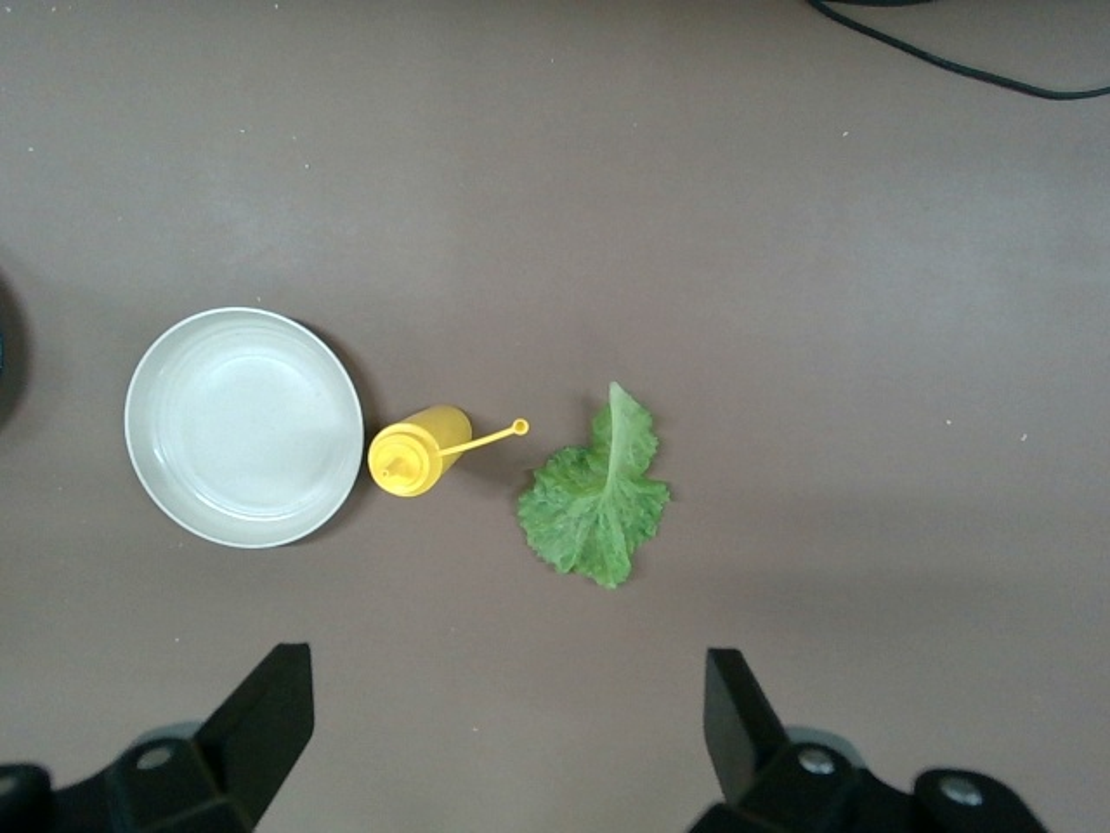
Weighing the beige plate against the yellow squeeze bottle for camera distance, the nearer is the yellow squeeze bottle.
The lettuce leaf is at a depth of 54.2 centimeters.
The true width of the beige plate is 20.2 centimeters.
